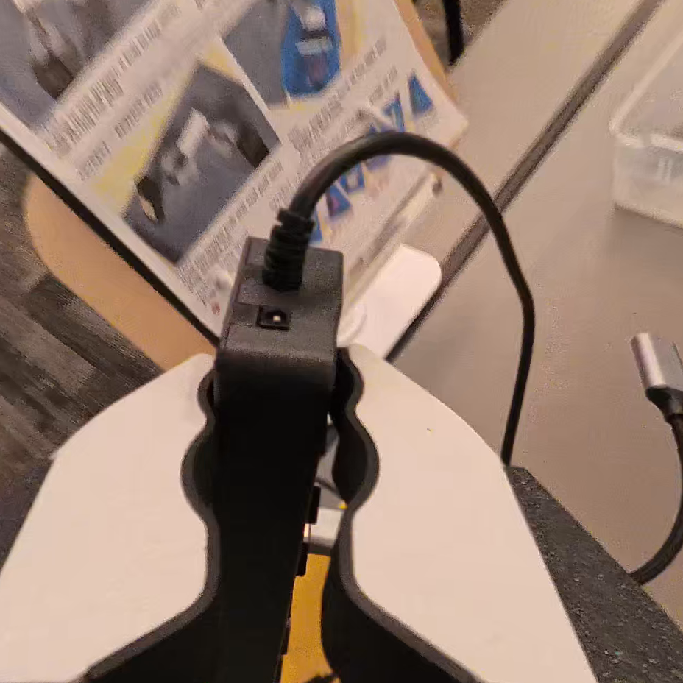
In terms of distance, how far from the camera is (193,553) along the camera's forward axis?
0.074 m

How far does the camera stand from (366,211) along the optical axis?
0.502 m

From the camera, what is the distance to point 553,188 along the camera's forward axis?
0.674 meters

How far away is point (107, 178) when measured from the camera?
37.0 cm

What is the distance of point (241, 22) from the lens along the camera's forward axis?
1.347ft

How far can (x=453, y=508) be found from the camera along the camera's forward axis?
3.38 inches

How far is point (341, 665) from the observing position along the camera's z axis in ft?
0.233

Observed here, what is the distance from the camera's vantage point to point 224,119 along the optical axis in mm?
414
